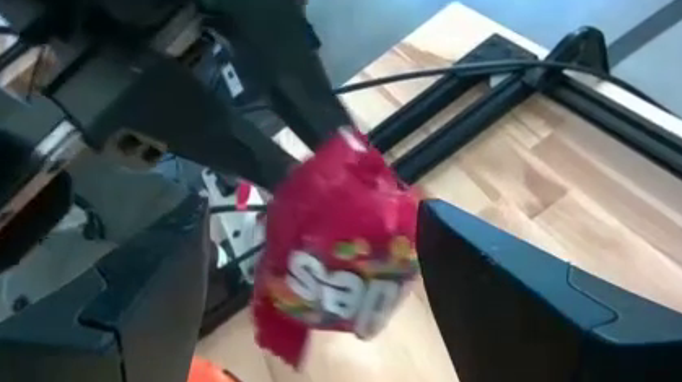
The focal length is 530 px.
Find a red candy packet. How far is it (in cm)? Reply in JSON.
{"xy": [339, 254], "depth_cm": 11.1}
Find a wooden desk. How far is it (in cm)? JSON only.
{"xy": [606, 207], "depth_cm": 40.0}
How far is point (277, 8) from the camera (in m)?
0.134
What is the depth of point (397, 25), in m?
2.097
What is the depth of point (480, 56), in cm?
53.9
